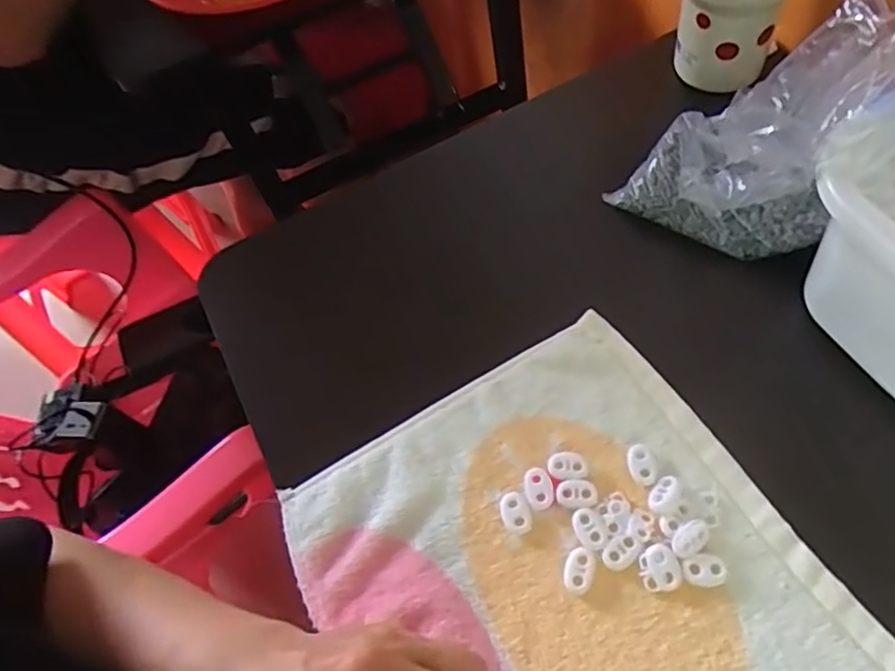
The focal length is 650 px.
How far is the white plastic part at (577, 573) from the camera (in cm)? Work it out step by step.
Opposite edges: (584, 548), (572, 593)
True size ≈ 2.4 cm
Size in pixels = √((584 - 572)² + (593 - 548)²) = 47 px
Depth = focal length × true size / size in pixels = 650 × 2.4 / 47 = 33.2 cm
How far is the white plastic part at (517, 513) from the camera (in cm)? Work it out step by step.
Opposite edges: (515, 490), (515, 535)
True size ≈ 2.4 cm
Size in pixels = 535 - 490 = 45 px
Depth = focal length × true size / size in pixels = 650 × 2.4 / 45 = 34.7 cm
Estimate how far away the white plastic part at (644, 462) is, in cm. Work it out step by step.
Opposite edges: (634, 444), (650, 486)
True size ≈ 2.5 cm
Size in pixels = √((650 - 634)² + (486 - 444)²) = 45 px
Depth = focal length × true size / size in pixels = 650 × 2.5 / 45 = 36.1 cm
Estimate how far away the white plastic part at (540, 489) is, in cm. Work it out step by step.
Opposite edges: (539, 467), (539, 511)
True size ≈ 2.4 cm
Size in pixels = 511 - 467 = 44 px
Depth = focal length × true size / size in pixels = 650 × 2.4 / 44 = 35.5 cm
